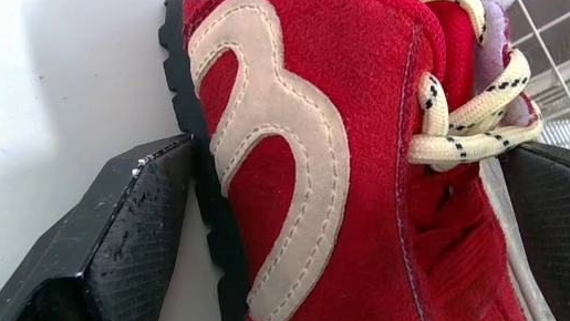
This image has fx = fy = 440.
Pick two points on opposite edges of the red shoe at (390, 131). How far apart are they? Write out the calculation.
Real span: about 6.8 cm
Edge pixels: (216, 170), (528, 102)
Apparent span = sqrt((528 - 216)^2 + (170 - 102)^2) = 319 px
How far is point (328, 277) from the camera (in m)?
0.077
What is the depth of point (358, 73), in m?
0.079
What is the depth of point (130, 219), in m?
0.067
